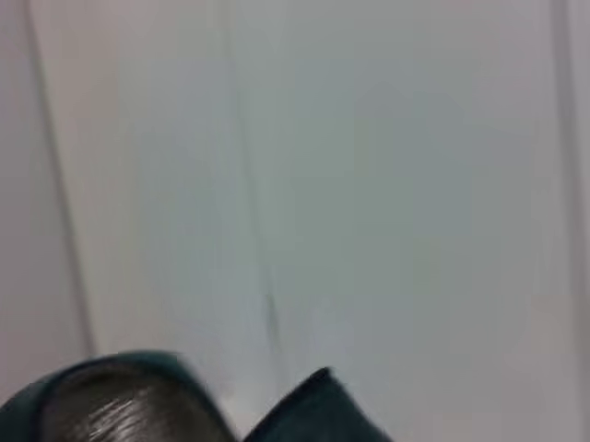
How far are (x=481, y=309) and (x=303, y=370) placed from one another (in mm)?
271

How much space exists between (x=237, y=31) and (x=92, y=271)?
2.501 feet

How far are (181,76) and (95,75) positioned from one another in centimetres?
30.9

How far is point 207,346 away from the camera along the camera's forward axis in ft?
2.731

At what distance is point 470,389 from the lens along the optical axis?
46.3 cm

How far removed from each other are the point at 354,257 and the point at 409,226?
3.16 inches

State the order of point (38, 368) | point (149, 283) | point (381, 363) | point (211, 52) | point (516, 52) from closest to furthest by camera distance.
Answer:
point (516, 52)
point (381, 363)
point (211, 52)
point (149, 283)
point (38, 368)

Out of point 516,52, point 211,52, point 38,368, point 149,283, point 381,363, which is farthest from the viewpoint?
point 38,368

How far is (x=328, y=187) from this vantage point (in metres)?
0.543

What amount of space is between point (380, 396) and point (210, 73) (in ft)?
1.350

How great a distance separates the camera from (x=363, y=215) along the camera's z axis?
513mm

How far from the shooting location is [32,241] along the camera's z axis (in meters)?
1.248

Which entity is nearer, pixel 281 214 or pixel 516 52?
pixel 516 52

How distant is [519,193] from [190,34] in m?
0.460

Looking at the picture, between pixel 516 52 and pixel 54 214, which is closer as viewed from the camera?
pixel 516 52

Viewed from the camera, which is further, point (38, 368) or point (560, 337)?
point (38, 368)

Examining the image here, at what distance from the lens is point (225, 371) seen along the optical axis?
806mm

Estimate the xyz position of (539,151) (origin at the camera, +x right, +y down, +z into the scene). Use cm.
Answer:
(15.8, -4.7, 37.3)

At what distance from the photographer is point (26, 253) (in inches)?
48.94

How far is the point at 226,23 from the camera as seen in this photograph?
2.036 feet

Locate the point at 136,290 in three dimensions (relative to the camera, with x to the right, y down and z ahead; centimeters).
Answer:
(-29.8, 12.3, 101.7)

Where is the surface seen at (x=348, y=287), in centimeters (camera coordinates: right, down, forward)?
(4.6, 6.5, 55.3)

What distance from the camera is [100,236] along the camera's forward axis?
1.120m
